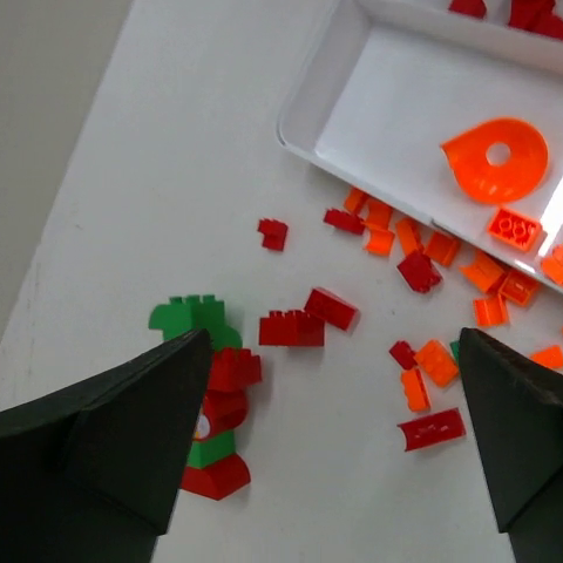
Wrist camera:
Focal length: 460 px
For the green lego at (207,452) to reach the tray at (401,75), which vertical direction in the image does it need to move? up
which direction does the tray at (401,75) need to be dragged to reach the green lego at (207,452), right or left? left
